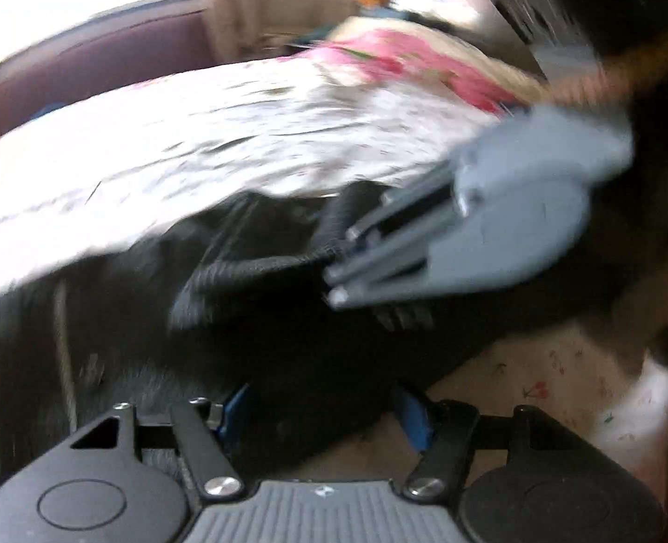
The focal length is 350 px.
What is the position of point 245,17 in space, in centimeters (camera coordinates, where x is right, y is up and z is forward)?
(-50.6, 154.8, 162.4)

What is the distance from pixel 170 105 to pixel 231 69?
0.380 m

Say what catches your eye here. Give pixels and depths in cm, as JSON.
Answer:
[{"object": "cherry-print sheet", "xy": [568, 380], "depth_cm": 17.8}]

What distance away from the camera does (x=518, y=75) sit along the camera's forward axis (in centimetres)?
70.0

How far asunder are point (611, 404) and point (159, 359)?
0.277m

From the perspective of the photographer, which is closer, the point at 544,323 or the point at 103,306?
the point at 103,306

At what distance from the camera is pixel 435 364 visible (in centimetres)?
18.5

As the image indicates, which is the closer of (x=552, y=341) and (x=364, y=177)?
(x=552, y=341)

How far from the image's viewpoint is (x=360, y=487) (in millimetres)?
57

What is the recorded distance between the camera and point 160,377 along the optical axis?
0.502ft

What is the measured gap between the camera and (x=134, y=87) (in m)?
0.855

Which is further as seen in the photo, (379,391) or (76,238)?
(76,238)

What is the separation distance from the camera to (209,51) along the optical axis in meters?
1.665

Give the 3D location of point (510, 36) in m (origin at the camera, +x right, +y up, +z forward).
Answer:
(0.548, 0.746, 0.789)

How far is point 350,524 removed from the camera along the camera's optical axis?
47 millimetres

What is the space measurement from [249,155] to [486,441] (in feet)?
1.320

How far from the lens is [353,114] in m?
0.578

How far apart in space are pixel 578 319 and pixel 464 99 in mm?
611
